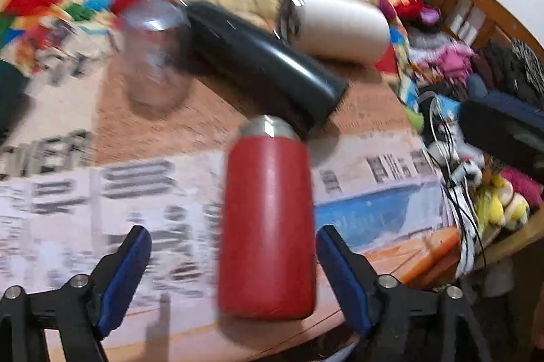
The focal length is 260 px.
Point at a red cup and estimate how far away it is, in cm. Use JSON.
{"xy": [269, 223], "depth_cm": 13.0}
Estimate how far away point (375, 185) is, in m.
0.218
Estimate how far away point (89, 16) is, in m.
0.528
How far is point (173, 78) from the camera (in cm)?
23.1
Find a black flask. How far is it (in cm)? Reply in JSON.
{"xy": [267, 61], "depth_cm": 20.5}
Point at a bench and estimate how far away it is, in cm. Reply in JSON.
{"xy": [158, 127], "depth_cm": 22.4}
